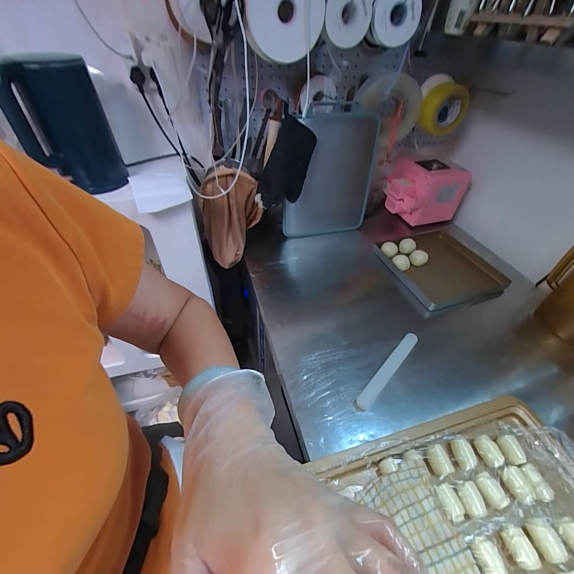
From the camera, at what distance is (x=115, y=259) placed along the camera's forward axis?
0.675 ft

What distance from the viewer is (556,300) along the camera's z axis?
710mm

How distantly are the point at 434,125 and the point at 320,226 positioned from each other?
44.3cm

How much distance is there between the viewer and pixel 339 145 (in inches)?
32.36

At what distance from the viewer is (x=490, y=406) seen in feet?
1.741

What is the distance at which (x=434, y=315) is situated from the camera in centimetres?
74.0

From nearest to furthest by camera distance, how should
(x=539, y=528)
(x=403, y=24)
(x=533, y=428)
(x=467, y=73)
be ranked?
(x=539, y=528) → (x=533, y=428) → (x=403, y=24) → (x=467, y=73)

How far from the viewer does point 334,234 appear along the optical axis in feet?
3.253

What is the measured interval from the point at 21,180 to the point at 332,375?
55.4 centimetres

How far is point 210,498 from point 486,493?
508 millimetres

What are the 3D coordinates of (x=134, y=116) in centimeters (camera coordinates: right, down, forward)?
(-41.2, -46.1, 76.2)

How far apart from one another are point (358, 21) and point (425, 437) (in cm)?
80.6

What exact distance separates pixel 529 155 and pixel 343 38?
0.767 meters

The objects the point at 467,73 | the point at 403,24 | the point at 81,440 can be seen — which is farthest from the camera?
the point at 467,73

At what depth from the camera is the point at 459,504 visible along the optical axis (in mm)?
423

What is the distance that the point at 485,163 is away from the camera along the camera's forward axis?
1001mm

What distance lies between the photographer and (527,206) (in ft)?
3.381

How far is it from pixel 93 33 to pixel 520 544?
1.233 metres

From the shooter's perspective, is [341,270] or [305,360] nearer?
[305,360]

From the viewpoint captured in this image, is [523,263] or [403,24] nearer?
[403,24]

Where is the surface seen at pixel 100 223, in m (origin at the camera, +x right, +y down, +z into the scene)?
(-0.130, -0.044, 0.197)

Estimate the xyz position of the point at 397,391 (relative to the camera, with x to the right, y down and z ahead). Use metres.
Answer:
(0.224, 0.213, 0.575)

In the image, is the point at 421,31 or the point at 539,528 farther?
the point at 421,31
